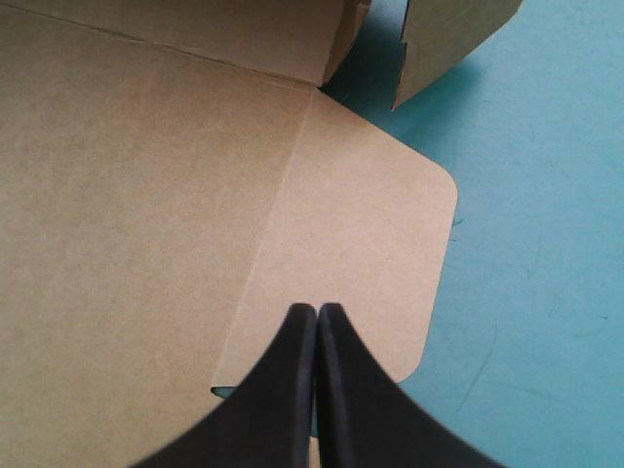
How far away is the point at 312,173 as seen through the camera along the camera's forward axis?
27.8 centimetres

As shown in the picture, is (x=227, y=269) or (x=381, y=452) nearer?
(x=381, y=452)

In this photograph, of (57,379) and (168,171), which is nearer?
(57,379)

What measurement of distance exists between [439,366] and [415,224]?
0.246 ft

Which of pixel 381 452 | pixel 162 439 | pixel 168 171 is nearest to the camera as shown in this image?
pixel 381 452

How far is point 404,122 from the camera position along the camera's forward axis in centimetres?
29.0

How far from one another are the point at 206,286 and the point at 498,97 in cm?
20.5

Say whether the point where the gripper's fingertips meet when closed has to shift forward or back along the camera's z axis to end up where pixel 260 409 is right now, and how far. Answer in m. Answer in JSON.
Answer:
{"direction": "back", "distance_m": 0.048}

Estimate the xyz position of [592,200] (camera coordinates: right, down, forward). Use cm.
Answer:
(15.8, -0.6, 27.3)

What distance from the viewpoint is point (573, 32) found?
31.0cm

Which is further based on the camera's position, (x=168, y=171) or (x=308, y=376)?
(x=168, y=171)

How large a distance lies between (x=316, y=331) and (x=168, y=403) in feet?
0.552

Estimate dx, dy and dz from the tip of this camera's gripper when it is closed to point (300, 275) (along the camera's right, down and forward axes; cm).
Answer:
(-0.7, 0.3, 13.7)

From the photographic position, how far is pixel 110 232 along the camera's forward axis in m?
0.265

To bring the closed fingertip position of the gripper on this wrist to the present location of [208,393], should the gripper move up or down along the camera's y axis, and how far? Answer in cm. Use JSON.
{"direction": "down", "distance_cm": 5.8}

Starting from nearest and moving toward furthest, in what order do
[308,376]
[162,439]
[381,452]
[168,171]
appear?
[381,452], [308,376], [162,439], [168,171]

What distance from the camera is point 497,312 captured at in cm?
25.4

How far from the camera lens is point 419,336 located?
0.249 m

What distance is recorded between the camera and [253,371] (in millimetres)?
86

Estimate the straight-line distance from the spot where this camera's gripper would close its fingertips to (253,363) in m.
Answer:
0.133

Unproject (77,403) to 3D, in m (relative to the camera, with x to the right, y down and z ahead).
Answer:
(-0.114, 0.094, 0.237)

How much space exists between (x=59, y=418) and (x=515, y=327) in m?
0.231

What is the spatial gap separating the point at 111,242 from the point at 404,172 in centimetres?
16.8

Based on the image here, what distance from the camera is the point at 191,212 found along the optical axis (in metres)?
0.270

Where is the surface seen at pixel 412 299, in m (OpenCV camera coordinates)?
(0.054, 0.047, 0.255)

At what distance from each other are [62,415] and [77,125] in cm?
15.9

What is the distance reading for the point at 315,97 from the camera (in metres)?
0.293
